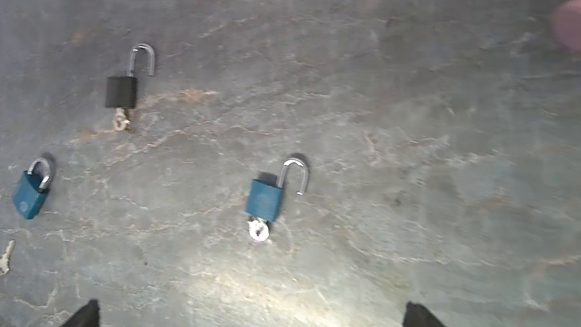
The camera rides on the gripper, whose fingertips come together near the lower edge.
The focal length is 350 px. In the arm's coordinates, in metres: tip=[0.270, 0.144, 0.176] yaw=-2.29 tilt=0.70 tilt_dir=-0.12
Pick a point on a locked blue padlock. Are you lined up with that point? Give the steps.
Locked blue padlock: pixel (31, 190)
Spot straight below the gripper: (349, 223)
Offset right in the picture ≈ -0.332 m
Offset up in the picture ≈ 0.013 m
Picture right, in the arm's axes = (cos(yaw), sin(yaw)) = (cos(-2.29), sin(-2.29)) = (-0.659, -0.752)
Picture up, in the arm's axes = (-sin(yaw), cos(yaw)) = (0.752, -0.659)
Move = offset right * picture right + offset up * picture up = -0.332 * (-0.659, -0.752) + 0.013 * (0.752, -0.659) = (0.229, 0.241) m
New position = tip + move = (0.270, 0.144) + (0.229, 0.241) = (0.499, 0.385) m
Distance to move = sqrt(0.229^2 + 0.241^2) = 0.332 m
Lined up (within 0.02 m)? 0.332 >= 0.02, so no
